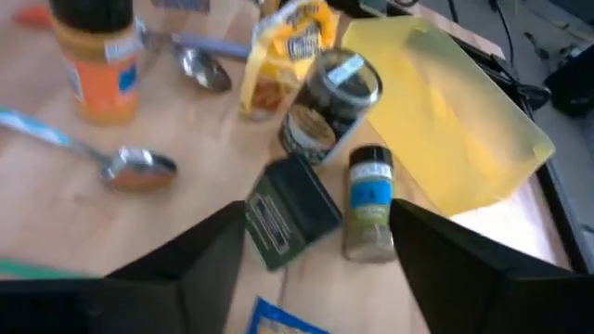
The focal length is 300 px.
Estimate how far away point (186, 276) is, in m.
0.061
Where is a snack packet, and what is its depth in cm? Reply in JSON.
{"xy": [295, 32], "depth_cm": 26.7}
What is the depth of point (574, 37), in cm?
388.9
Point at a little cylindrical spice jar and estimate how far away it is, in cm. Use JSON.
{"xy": [368, 235], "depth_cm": 24.6}
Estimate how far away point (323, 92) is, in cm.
21.4
